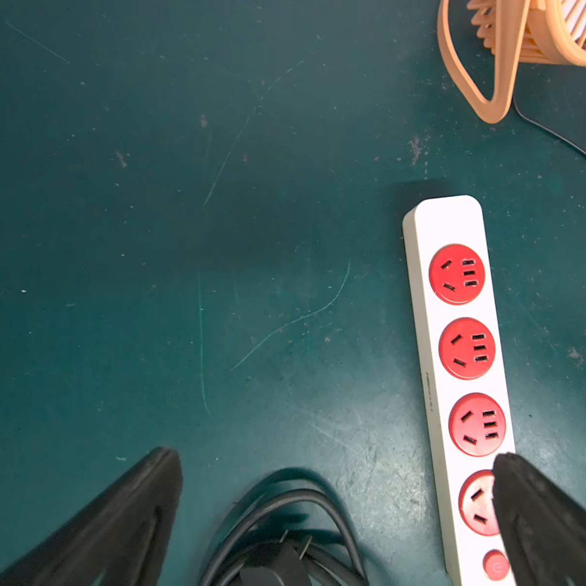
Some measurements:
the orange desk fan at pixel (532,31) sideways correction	11.0cm right
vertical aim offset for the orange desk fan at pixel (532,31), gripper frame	12.4cm up
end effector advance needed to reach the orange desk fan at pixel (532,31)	16.3cm
